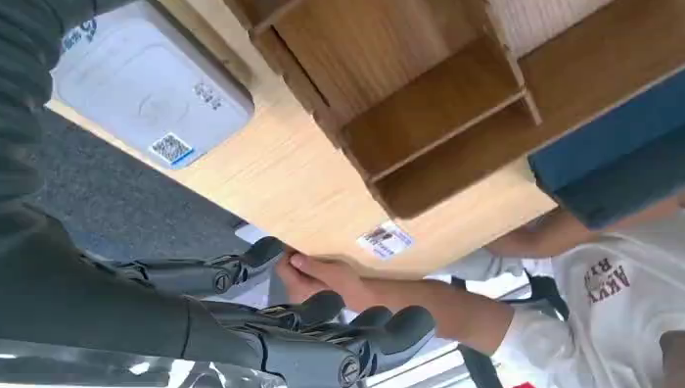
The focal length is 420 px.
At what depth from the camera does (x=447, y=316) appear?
0.688 metres

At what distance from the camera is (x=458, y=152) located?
26.7 centimetres

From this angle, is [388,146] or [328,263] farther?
[328,263]

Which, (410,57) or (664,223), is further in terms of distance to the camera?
(664,223)

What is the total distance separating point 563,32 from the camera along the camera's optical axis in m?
0.270

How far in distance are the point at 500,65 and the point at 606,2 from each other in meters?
0.086

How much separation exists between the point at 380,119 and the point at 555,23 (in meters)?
0.121

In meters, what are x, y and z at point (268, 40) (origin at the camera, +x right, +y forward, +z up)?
(-0.039, 0.221, 0.080)

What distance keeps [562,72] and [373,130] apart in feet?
0.383

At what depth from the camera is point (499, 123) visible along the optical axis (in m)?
0.261

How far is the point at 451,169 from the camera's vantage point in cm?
26.4

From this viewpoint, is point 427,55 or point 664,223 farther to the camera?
point 664,223

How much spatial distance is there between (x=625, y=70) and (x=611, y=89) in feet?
0.046

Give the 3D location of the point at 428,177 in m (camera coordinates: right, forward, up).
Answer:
(0.054, 0.270, 0.010)

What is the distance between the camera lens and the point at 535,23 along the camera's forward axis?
0.265 m

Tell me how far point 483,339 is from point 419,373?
3103 mm

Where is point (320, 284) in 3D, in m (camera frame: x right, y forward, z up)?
(-0.030, 0.557, -0.120)

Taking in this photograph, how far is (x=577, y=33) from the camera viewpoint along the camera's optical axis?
0.264 metres

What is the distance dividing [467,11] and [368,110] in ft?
0.270

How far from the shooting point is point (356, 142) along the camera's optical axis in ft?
0.901

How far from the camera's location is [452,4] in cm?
25.0
